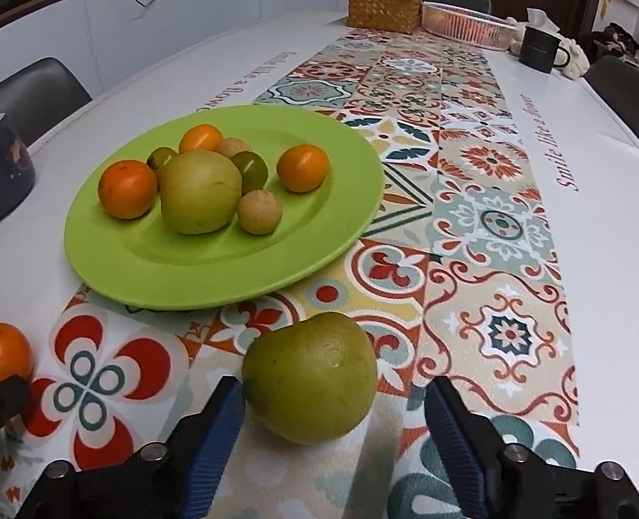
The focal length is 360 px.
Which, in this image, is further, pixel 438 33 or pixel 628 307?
pixel 438 33

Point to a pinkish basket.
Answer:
[468,25]

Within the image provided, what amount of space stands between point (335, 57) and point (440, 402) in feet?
1.774

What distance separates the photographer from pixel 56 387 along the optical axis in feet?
0.462

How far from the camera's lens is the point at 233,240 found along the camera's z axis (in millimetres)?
202

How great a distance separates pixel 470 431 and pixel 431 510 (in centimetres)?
6.3

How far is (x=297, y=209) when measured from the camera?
21.9 cm

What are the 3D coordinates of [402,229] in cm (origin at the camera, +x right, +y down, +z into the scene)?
(5.2, -1.9, 21.8)

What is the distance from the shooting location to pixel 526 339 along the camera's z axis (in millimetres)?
162

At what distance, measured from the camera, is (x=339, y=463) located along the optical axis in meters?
0.125

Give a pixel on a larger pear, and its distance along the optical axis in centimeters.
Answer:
(201, 191), 18.0 centimeters

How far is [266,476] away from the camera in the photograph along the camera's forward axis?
0.397 ft

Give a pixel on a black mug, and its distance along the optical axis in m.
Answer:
(543, 48), 0.571 m

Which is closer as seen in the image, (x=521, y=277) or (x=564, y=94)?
(x=521, y=277)

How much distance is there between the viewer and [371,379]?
0.377 ft

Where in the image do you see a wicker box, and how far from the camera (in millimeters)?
(386, 9), 662 millimeters

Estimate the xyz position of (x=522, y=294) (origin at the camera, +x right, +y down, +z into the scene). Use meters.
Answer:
(0.119, 0.019, 0.183)

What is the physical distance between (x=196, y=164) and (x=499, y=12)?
237.6 cm

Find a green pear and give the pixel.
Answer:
(311,377)

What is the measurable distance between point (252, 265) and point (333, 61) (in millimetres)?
427

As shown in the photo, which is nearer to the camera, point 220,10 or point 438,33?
point 438,33

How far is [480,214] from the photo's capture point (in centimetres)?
23.0

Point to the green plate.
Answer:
[191,288]
